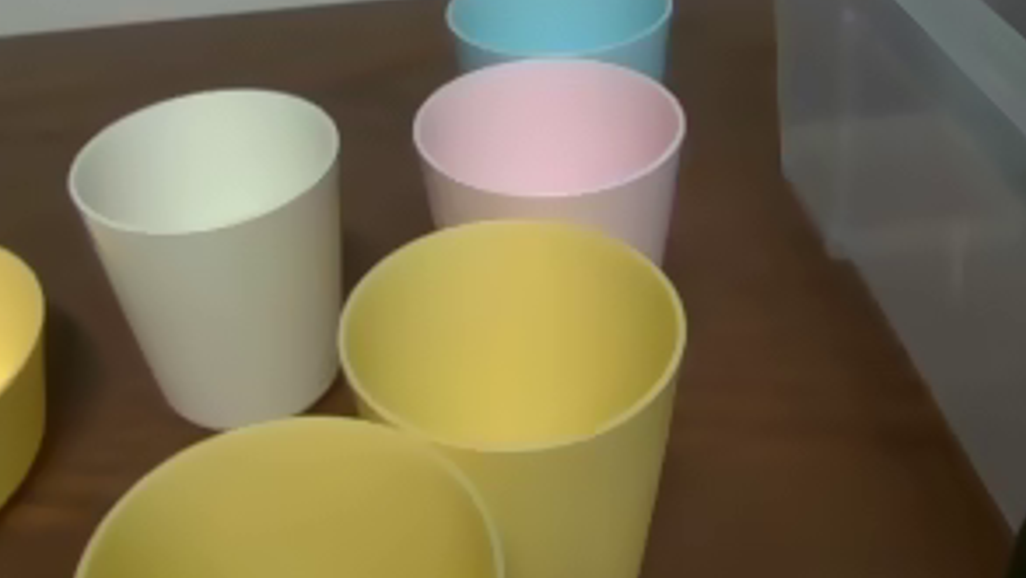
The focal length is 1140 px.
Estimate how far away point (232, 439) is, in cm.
22.8
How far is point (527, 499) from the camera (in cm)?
23.0
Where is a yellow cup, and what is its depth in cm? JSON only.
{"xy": [516, 320], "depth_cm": 29.3}
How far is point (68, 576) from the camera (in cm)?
30.6
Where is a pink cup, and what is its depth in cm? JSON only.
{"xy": [548, 134], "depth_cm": 35.7}
